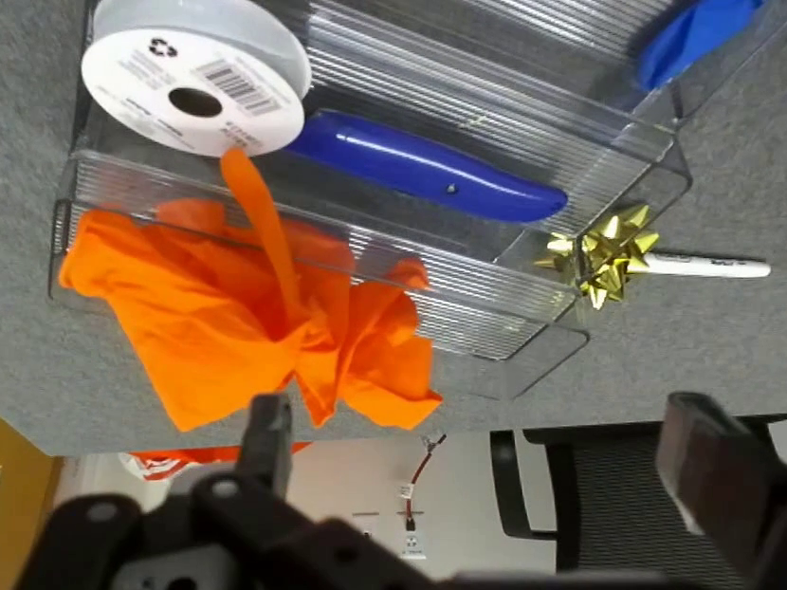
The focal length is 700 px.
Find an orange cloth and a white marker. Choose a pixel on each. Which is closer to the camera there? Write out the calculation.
Orange cloth: at (241, 319), depth ≈ 29.9 cm
White marker: at (667, 264), depth ≈ 43.7 cm
Depths: 29.9 < 43.7
Closer to the camera: orange cloth
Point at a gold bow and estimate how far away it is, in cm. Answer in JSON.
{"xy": [616, 243], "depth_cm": 40.4}
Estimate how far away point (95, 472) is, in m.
2.340
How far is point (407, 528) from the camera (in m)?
1.945
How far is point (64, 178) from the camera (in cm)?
31.5
